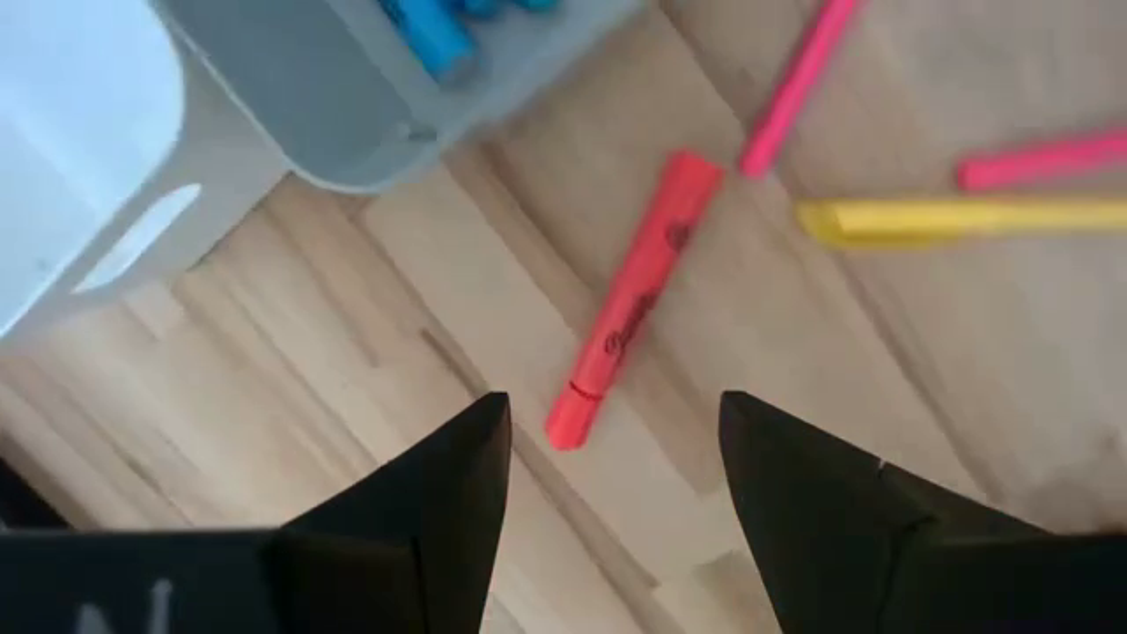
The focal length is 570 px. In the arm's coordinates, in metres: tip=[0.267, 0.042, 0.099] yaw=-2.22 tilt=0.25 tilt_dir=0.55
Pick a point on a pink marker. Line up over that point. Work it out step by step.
Pink marker: at (796, 88)
Spot straight below the gripper: (664, 299)
Gap right in the image ≈ 0.040 m
Gap up in the image ≈ 0.072 m
Image right, in the arm's axes = (cos(yaw), sin(yaw)) = (cos(-2.22), sin(-2.22)) = (-0.605, -0.797)
Image up, in the arm's axes = (-sin(yaw), cos(yaw)) = (0.797, -0.605)
Move = gap right × image right + gap up × image up = 0.040 × (-0.605, -0.797) + 0.072 × (0.797, -0.605) = (0.033, -0.075) m
New position = tip + move = (0.267, 0.042) + (0.033, -0.075) = (0.300, -0.033) m
Distance to move = √(0.033² + (-0.075)²) = 0.082 m
Lined up to begin with (within 0.02 m)? 0.082 ≥ 0.02, so no
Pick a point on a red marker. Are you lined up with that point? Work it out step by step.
Red marker: at (629, 302)
Spot straight below the gripper: (664, 299)
Gap right in the image ≈ -0.010 m
Gap up in the image ≈ 0.002 m
Image right, in the arm's axes = (cos(yaw), sin(yaw)) = (cos(-2.22), sin(-2.22)) = (-0.605, -0.797)
Image up, in the arm's axes = (-sin(yaw), cos(yaw)) = (0.797, -0.605)
Move = gap right × image right + gap up × image up = -0.010 × (-0.605, -0.797) + 0.002 × (0.797, -0.605) = (0.008, 0.007) m
New position = tip + move = (0.267, 0.042) + (0.008, 0.007) = (0.275, 0.049) m
Distance to move = √(0.008² + 0.007²) = 0.011 m
Lined up (within 0.02 m)? 0.011 < 0.02, so yes
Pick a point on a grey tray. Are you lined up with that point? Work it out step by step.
Grey tray: at (335, 131)
Spot straight below the gripper: (664, 299)
Gap right in the image ≈ -0.086 m
Gap up in the image ≈ 0.058 m
Image right, in the arm's axes = (cos(yaw), sin(yaw)) = (cos(-2.22), sin(-2.22)) = (-0.605, -0.797)
Image up, in the arm's axes = (-sin(yaw), cos(yaw)) = (0.797, -0.605)
Move = gap right × image right + gap up × image up = -0.086 × (-0.605, -0.797) + 0.058 × (0.797, -0.605) = (0.098, 0.033) m
New position = tip + move = (0.267, 0.042) + (0.098, 0.033) = (0.365, 0.075) m
Distance to move = √(0.098² + 0.033²) = 0.103 m
Lined up (within 0.02 m)? 0.103 ≥ 0.02, so no
